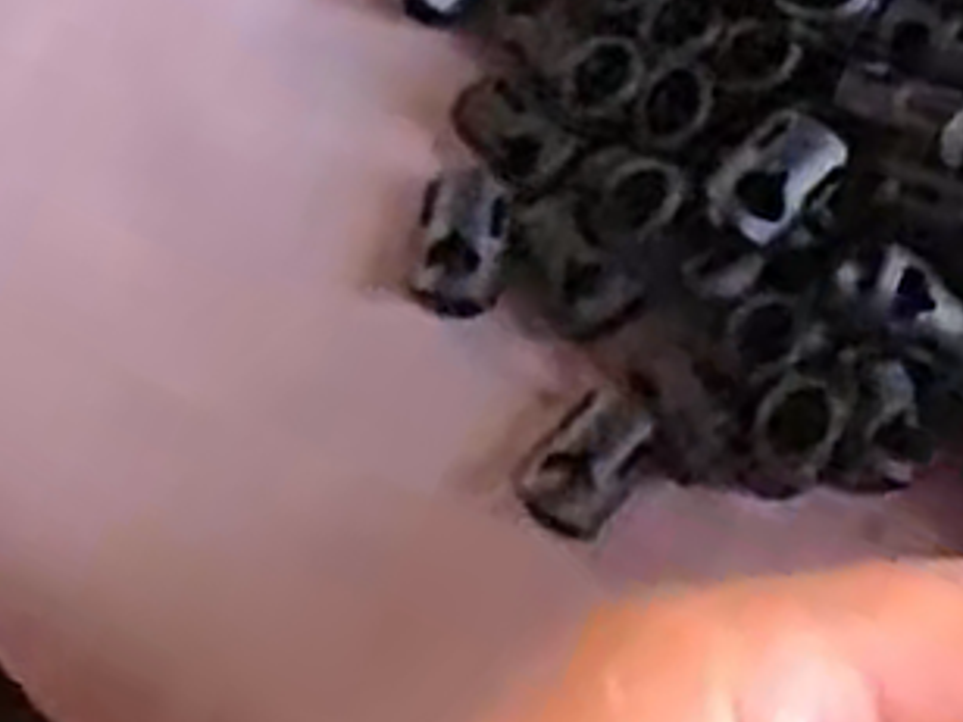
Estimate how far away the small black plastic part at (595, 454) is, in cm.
31.3
